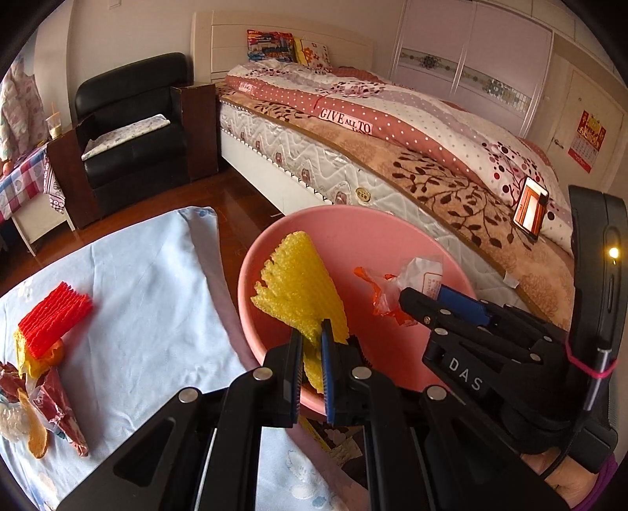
Operator: 20 centimetres: is the spot at <437, 196> farther than that from the camera? Write 1 for yes and 0 for no.
Robot: 1
Operator: Who is nearer to the camera, the spot at <426, 269> or the spot at <239, 193>?
Robot: The spot at <426, 269>
Operator: Could you estimate how much farther the spot at <390, 139> is from the camera than the spot at <294, 468> (cm)? Roughly is fine.
Robot: ~39 centimetres
